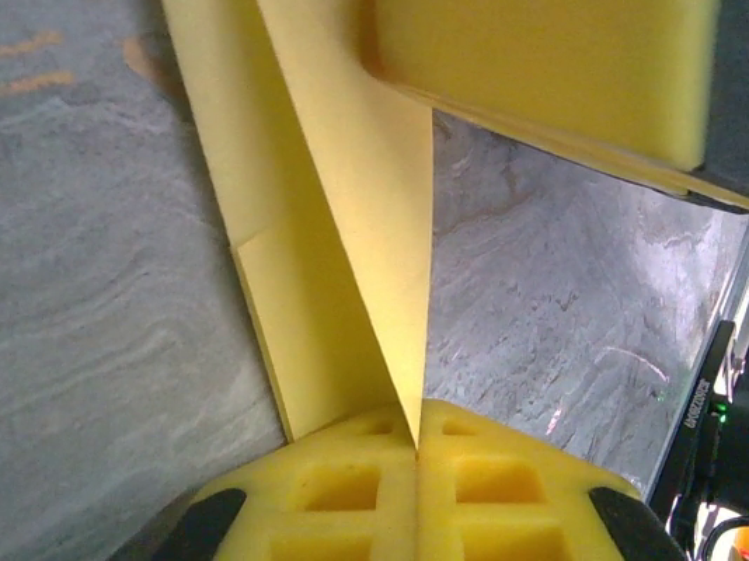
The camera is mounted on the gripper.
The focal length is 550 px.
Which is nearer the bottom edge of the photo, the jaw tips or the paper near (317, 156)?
the jaw tips
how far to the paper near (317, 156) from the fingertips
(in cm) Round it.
5 centimetres
